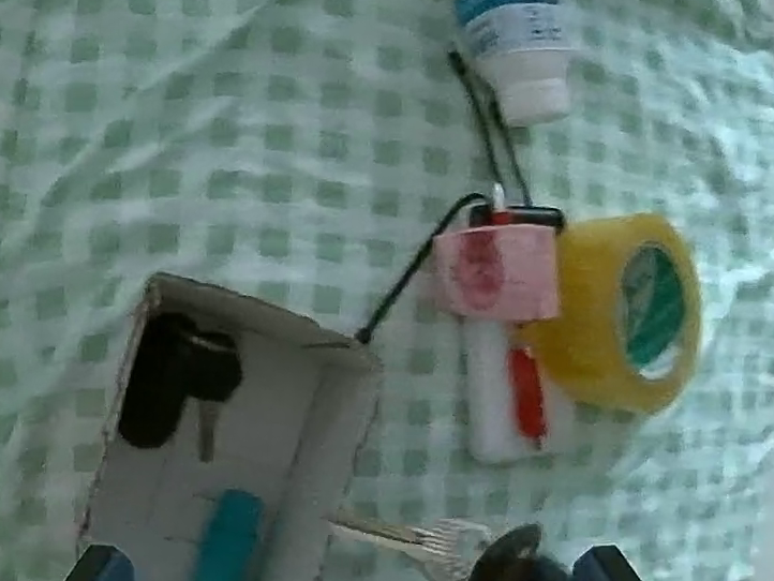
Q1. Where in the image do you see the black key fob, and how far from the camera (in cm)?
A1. (176,377), 30.8 centimetres

